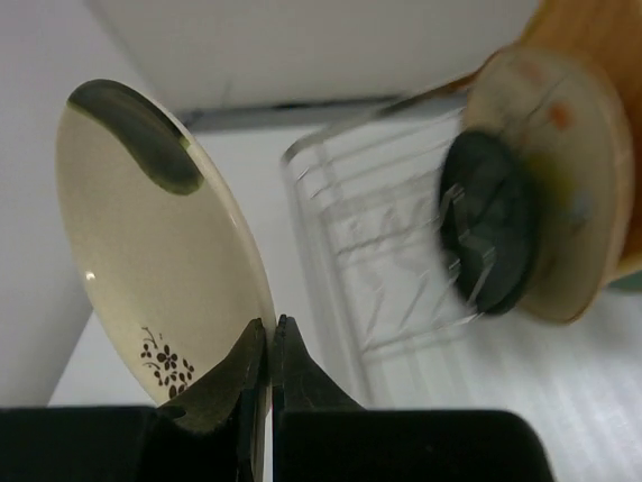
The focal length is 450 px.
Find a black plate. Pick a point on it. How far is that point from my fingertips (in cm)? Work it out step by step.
Where the fingertips would meet: at (273, 330), depth: about 14.9 cm
Black plate: at (489, 219), depth: about 32.9 cm
Ahead = object depth - fingertip depth = 32.9 - 14.9 = 18.0 cm
Right of the fingertips: about 15.4 cm
Down from the fingertips: about -5.9 cm
Distance = sqrt(ahead^2 + right^2 + down^2) = sqrt(18.0^2 + 15.4^2 + (-5.9)^2) = 24.4 cm
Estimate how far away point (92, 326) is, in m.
0.553
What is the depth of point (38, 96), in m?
0.515
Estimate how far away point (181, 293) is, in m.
0.189
